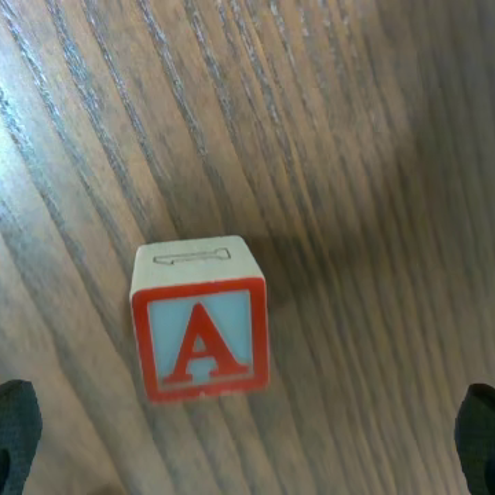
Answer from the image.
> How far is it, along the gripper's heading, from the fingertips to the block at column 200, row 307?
About 12mm.
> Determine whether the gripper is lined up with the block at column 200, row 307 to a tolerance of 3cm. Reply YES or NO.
YES
